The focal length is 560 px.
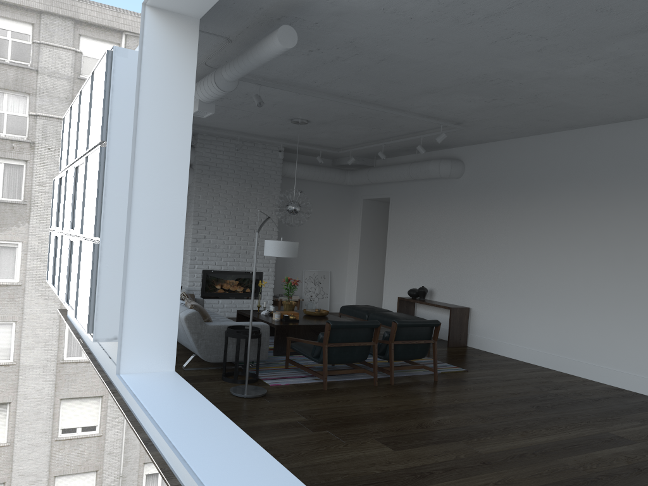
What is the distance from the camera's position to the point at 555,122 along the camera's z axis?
7.17 metres

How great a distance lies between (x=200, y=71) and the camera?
602 centimetres

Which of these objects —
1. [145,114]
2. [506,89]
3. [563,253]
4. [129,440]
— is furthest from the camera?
[129,440]

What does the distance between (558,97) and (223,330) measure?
4.37 metres

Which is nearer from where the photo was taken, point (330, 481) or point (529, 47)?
point (330, 481)

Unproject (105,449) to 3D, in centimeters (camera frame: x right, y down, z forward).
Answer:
(-595, 564, 1532)

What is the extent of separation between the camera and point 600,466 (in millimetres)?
4099

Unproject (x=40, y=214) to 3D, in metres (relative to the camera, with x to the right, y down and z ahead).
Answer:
(-7.23, -0.72, 14.29)

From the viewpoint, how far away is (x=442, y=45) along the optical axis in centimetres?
476

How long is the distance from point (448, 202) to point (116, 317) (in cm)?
636

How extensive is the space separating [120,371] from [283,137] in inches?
263

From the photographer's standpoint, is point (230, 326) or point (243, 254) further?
point (243, 254)

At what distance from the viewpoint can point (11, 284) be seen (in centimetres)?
1403

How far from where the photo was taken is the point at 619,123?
6.93 metres

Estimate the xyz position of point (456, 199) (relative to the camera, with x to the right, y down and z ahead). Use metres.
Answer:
(2.20, -0.72, 9.33)

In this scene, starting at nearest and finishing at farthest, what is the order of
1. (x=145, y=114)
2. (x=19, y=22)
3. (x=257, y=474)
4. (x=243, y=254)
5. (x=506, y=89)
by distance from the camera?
1. (x=257, y=474)
2. (x=145, y=114)
3. (x=506, y=89)
4. (x=243, y=254)
5. (x=19, y=22)

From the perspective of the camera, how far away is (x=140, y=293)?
11.5 ft

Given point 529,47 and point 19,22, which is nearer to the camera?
point 529,47

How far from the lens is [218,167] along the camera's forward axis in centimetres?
996

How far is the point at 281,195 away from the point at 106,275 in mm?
3887

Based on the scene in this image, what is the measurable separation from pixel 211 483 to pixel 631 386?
20.1 ft

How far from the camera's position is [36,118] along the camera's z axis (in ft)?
46.5

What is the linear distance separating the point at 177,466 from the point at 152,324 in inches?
34.8
